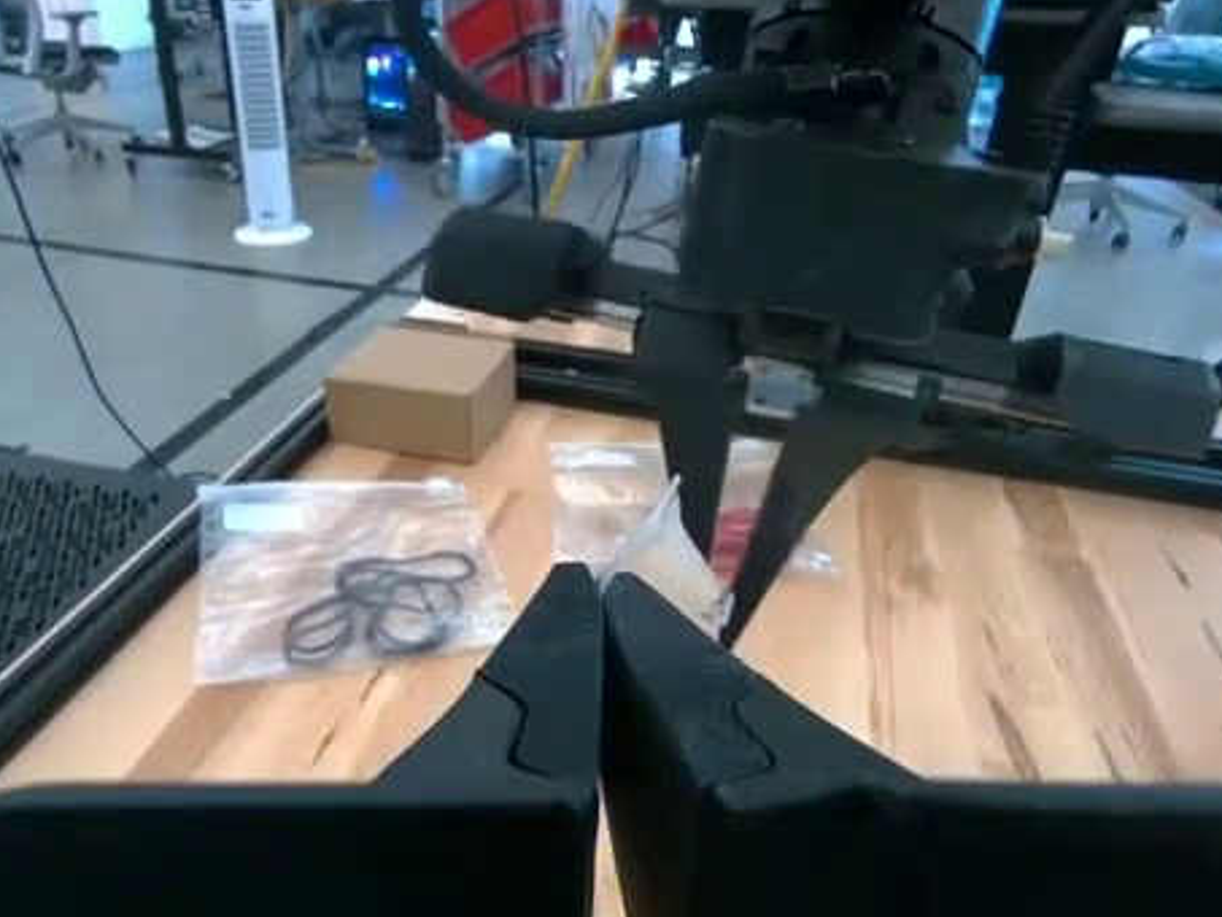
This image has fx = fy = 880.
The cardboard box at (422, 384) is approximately 13.4 cm in width.
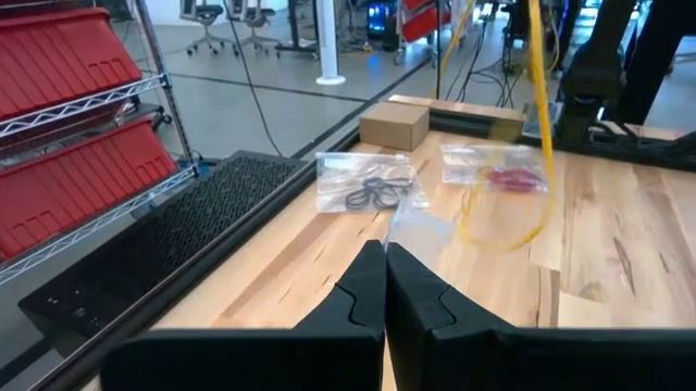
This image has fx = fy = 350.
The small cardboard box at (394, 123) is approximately 13.6 cm in width.
